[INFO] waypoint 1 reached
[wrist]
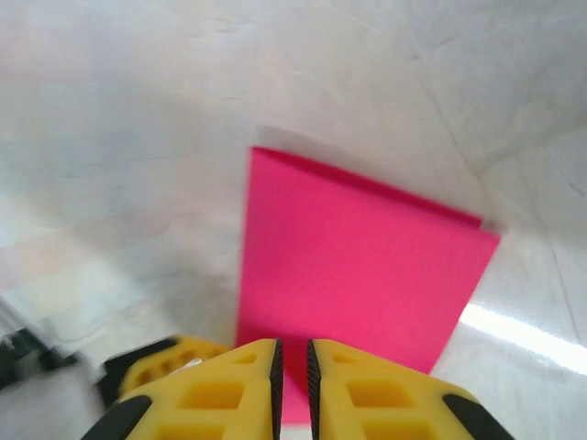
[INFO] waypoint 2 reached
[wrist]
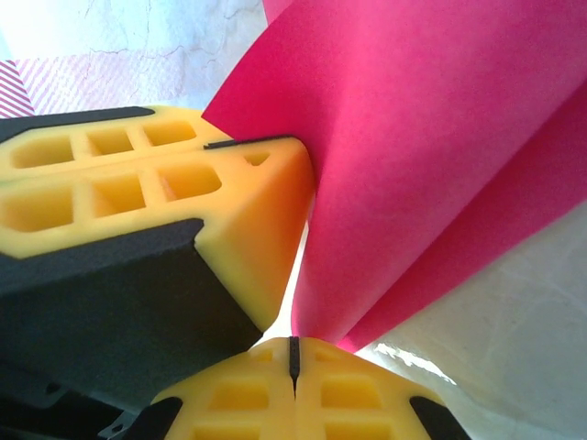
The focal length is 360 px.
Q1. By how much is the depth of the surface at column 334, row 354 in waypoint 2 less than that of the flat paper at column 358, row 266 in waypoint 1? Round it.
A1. 7 centimeters

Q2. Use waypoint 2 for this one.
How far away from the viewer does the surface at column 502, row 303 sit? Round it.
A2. Around 6 centimeters

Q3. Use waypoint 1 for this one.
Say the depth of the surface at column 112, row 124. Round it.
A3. Around 22 centimeters

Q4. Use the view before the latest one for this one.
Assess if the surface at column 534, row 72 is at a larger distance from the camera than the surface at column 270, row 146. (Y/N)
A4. N

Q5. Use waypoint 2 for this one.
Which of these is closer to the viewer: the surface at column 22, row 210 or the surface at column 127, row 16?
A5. The surface at column 22, row 210

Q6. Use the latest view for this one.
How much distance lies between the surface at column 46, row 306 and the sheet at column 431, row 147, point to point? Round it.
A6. Around 6 centimeters

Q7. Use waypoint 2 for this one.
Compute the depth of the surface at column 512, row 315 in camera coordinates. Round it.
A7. Around 6 centimeters

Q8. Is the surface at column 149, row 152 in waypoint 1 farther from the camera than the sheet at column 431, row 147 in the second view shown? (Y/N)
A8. Y

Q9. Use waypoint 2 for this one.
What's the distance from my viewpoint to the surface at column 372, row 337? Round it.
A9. Around 9 centimeters

